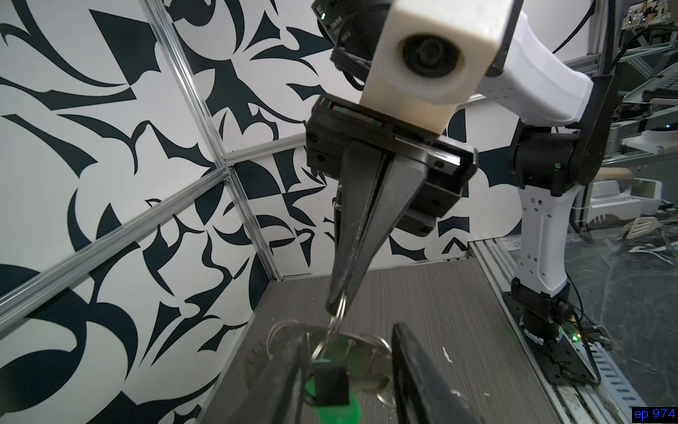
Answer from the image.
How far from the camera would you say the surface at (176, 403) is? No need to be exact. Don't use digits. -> Fifty-two centimetres
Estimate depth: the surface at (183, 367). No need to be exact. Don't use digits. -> Fifty-five centimetres
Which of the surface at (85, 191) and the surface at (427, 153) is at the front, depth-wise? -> The surface at (427, 153)
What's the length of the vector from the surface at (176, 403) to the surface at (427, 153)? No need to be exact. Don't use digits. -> Seventy-three centimetres
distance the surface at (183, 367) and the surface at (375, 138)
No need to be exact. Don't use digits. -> Seventy centimetres
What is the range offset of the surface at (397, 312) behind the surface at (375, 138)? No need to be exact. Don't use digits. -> Fifty-one centimetres
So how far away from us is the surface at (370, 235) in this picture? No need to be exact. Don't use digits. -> Eleven centimetres
